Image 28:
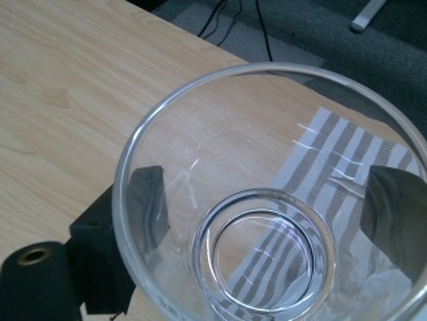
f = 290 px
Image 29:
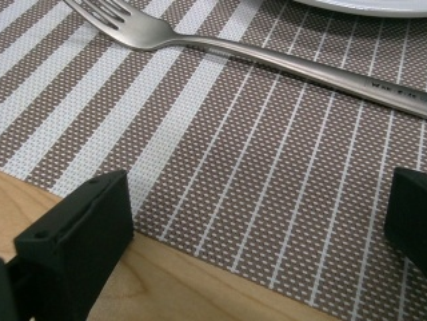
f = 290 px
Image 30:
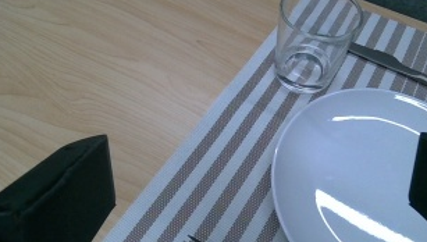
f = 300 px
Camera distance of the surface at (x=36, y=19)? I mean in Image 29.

15.7 centimetres or so.

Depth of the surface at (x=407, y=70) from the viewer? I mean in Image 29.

Around 12.9 centimetres.

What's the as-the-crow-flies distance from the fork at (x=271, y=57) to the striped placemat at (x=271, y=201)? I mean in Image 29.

The distance is about 6.7 centimetres.

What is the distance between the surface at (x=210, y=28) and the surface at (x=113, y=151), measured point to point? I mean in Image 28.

Close to 127.9 centimetres.

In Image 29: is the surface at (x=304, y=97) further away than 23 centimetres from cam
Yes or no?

No

